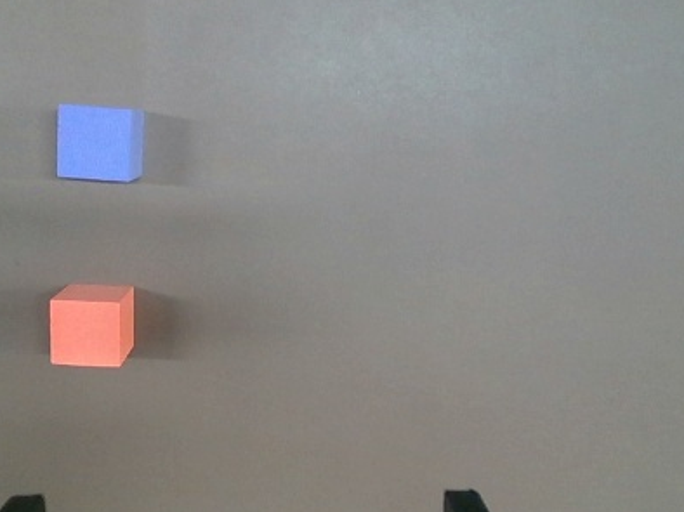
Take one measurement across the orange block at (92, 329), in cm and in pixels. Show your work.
Real size ≈ 7.5 cm
Edge pixels: (92, 285), (92, 367)
Size in the image = 367 − 285 = 82 px
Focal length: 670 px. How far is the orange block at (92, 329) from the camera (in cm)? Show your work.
Distance from the camera = focal length × real size / size in the image = 670 × 7.5 / 82 = 61.3 cm
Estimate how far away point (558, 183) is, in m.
0.62
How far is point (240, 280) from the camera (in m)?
0.64
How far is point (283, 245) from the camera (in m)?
0.64
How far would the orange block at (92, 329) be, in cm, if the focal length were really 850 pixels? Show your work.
Distance from the camera = focal length × real size / size in the image = 850 × 7.5 / 82 = 77.7 cm
